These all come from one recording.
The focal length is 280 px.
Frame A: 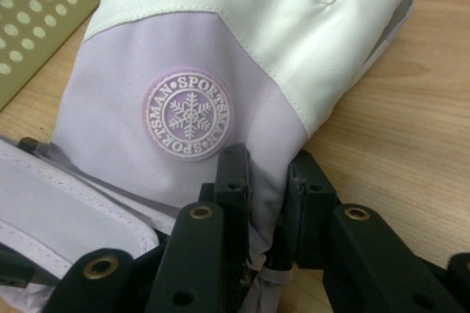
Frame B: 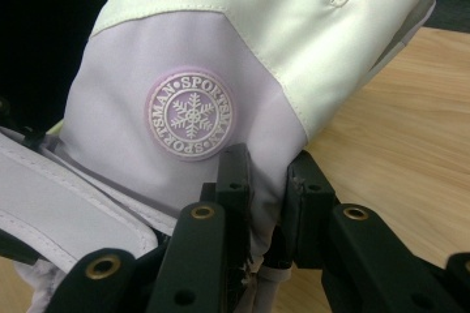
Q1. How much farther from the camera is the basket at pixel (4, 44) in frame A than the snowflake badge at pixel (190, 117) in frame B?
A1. 14.8 centimetres

